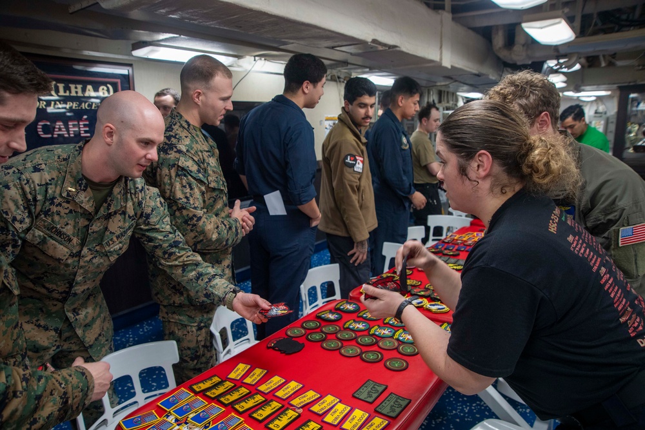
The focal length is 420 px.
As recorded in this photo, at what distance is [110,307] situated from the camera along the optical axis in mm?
3529

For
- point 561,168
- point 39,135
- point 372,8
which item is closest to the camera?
point 561,168

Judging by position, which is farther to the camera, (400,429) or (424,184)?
(424,184)

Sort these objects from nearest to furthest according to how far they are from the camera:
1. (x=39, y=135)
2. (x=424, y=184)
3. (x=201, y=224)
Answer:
(x=201, y=224), (x=39, y=135), (x=424, y=184)

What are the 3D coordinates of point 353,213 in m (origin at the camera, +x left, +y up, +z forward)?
(-0.22, 0.01, 3.07)

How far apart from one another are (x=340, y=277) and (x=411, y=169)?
121 centimetres

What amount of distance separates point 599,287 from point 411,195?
9.07ft

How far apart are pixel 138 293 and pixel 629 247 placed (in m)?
3.60

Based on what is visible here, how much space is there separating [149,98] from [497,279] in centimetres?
334

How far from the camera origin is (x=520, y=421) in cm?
183

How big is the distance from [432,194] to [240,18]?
3.14 metres

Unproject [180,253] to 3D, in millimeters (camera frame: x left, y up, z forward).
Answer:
(625, -168, 1854)

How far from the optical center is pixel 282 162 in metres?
2.70

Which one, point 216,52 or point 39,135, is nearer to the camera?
point 39,135

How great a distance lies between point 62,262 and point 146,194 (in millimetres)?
420

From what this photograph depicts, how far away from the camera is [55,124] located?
2.94 metres

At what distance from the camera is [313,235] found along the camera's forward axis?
9.62 feet

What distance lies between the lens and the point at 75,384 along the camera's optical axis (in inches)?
49.0

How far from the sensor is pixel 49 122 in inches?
114

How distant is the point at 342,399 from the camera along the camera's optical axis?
137 cm

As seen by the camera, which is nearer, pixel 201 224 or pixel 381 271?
pixel 201 224

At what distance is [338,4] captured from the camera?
3.00 meters

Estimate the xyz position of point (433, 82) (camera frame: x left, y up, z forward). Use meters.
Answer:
(-1.85, 2.22, 7.02)
